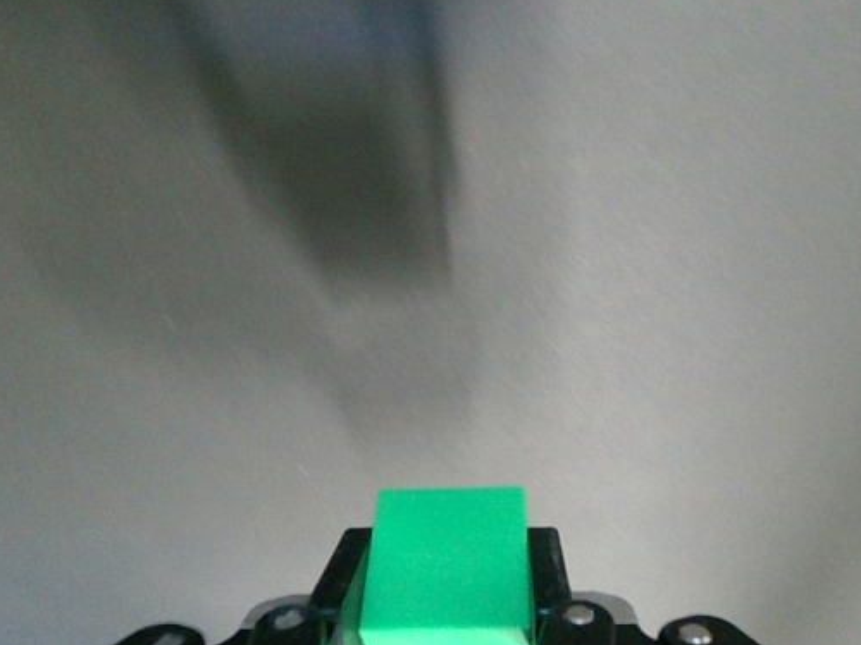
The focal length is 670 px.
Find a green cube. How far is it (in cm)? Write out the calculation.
Pixel: (445, 628)
Edges: (365, 591), (531, 591)
Size in the image = 531 - 365 = 166 px
True size ~ 3.3 cm
Depth = focal length * true size / size in the image = 670 * 3.3 / 166 = 13.3 cm
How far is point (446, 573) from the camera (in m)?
0.14
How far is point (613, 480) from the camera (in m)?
0.27
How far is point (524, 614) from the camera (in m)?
0.13
